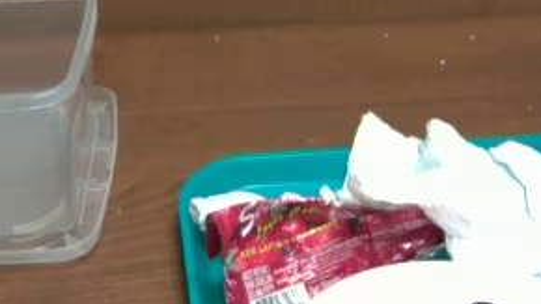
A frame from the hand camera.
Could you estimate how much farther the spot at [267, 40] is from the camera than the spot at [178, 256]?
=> 9.8 inches
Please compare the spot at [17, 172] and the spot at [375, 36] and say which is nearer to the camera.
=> The spot at [17, 172]
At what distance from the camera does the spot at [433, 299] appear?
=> 12.0 inches
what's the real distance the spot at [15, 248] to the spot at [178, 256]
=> 3.6 inches
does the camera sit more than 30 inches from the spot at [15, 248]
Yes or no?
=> No
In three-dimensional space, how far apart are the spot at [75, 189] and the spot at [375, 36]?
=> 14.5 inches
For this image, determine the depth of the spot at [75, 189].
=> 13.1 inches
